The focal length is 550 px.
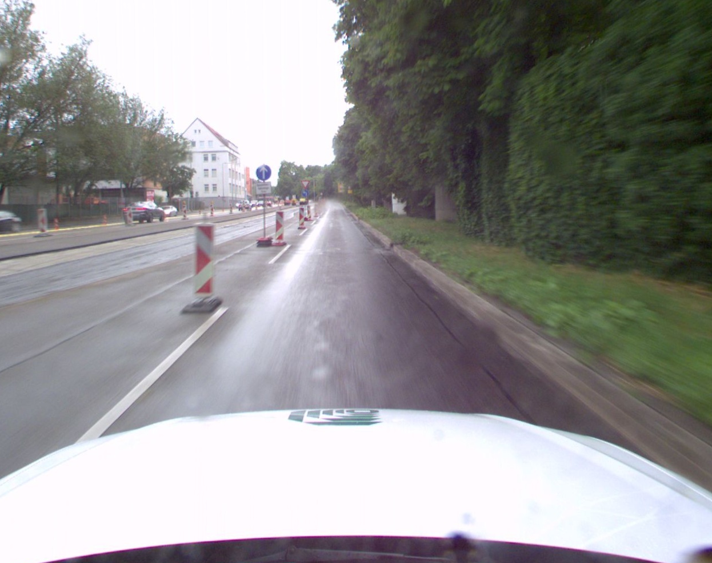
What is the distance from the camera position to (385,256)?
16.0 m

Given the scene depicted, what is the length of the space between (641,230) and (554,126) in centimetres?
266

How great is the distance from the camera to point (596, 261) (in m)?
10.3

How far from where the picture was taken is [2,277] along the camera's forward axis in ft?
40.2

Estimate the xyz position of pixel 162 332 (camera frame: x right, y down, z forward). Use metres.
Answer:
(-2.87, 0.70, 8.17)

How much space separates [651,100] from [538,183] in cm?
324

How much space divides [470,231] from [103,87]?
38.8m

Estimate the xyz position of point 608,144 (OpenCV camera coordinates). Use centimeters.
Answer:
(438, -240, 971)

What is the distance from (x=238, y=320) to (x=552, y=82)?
715 centimetres

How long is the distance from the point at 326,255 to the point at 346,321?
9008 millimetres

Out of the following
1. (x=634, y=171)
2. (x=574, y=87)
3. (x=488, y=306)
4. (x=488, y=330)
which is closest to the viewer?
(x=488, y=330)

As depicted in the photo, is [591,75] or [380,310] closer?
[380,310]

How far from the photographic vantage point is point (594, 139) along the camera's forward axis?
9.79 m

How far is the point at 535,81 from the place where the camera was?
10.8 metres

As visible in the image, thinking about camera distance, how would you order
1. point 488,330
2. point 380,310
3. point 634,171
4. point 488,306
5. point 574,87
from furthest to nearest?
point 574,87 → point 634,171 → point 380,310 → point 488,306 → point 488,330

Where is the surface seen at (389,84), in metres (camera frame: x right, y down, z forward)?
(0.89, -5.31, 14.60)

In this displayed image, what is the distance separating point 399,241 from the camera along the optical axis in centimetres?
1920

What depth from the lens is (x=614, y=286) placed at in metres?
8.35

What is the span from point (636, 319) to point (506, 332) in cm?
142

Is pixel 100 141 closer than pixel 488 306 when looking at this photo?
No

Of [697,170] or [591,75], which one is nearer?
[697,170]

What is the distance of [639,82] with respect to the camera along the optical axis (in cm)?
819

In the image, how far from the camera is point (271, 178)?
19.6 m
